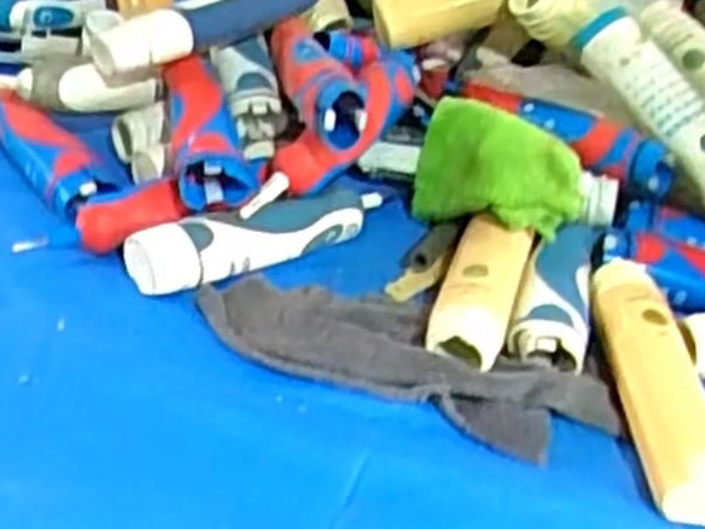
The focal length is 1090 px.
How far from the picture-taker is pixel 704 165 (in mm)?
582

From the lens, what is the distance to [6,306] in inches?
19.14

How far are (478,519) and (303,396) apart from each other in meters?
0.092

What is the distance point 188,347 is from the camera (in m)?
0.481

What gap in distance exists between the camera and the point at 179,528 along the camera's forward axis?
408mm

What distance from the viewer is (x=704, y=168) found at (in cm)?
58.2

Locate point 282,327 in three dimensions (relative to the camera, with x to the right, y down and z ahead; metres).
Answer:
(-0.033, 0.029, 0.502)

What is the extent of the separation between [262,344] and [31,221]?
141 mm

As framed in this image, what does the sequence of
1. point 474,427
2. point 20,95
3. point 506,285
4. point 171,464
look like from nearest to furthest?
point 171,464, point 474,427, point 506,285, point 20,95

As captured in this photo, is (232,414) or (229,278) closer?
(232,414)

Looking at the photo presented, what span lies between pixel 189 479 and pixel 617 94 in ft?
1.072

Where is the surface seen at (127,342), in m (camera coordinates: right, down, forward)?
(-0.100, 0.035, 0.478)

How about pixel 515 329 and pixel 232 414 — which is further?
pixel 515 329

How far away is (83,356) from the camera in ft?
1.537

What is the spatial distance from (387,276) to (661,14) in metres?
0.239

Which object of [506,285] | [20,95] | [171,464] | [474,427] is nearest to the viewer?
[171,464]

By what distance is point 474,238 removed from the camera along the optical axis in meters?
0.552

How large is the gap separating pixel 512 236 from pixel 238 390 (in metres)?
0.166

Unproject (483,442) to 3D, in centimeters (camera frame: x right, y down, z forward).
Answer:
(5.5, 7.5, 46.8)

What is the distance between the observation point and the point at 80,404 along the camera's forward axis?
44.2cm

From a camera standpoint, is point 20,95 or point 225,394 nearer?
point 225,394

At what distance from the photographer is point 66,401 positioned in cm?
44.3

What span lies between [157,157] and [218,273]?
9.6 cm
